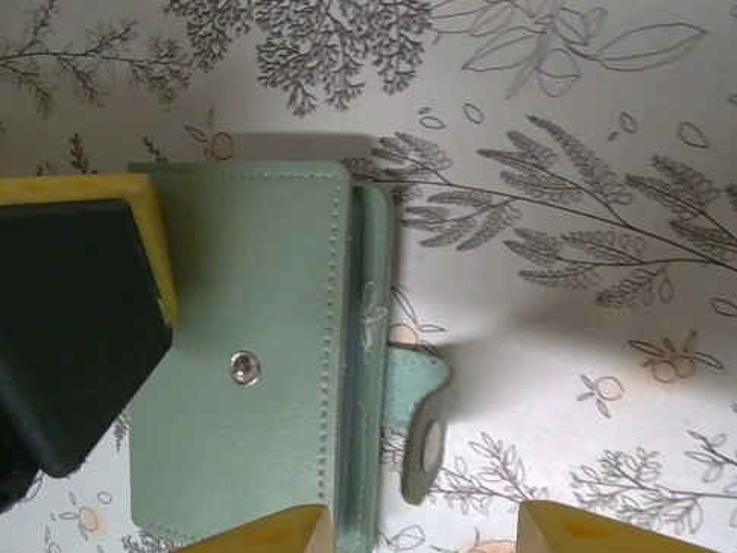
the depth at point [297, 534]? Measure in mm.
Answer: 79
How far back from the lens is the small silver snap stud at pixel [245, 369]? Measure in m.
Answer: 0.152
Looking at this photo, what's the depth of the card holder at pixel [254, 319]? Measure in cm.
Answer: 14.9
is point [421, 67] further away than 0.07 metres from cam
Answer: Yes.
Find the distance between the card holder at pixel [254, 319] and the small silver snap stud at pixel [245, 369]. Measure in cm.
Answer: 1.4
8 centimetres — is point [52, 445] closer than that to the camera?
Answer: No.
